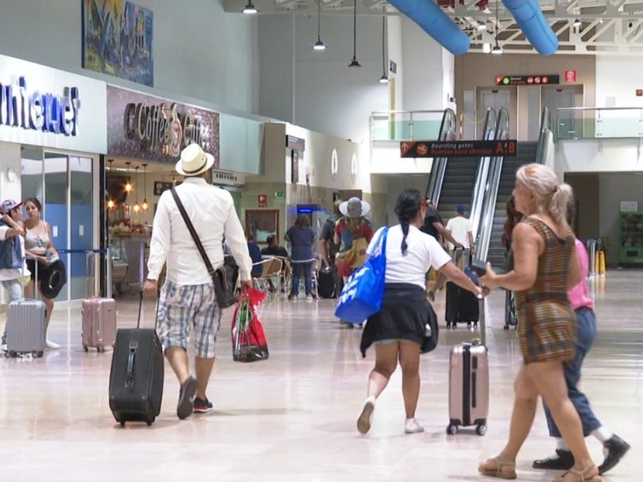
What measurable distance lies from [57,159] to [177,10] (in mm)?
8395

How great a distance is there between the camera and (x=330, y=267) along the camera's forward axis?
1719 cm

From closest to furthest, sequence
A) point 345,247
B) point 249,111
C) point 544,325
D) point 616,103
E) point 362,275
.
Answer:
point 544,325, point 362,275, point 345,247, point 249,111, point 616,103

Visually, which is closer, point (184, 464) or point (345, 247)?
point (184, 464)

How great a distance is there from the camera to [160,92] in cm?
2519

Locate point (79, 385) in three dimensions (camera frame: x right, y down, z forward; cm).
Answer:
(-180, 108, 948)

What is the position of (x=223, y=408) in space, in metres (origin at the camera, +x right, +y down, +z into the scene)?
(-0.64, 1.08, 8.23)

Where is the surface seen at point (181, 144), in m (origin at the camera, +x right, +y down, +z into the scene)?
(-2.74, -1.89, 24.90)

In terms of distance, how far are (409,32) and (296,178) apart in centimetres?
1013

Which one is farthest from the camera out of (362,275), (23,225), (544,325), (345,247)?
(345,247)

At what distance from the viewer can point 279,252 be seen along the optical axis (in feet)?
77.5

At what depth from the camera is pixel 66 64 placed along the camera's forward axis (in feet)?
72.8

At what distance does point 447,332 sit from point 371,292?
764 cm

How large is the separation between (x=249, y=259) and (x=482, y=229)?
19471 mm

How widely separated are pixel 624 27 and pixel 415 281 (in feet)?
117

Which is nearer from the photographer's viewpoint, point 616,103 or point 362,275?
point 362,275

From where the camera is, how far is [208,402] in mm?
8047

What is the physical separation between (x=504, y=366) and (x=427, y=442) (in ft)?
13.7

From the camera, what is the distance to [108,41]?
2392cm

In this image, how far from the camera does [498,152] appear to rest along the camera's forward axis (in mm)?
26699

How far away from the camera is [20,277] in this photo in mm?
12193

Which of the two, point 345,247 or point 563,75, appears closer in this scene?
point 345,247

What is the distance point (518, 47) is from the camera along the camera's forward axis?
1666 inches
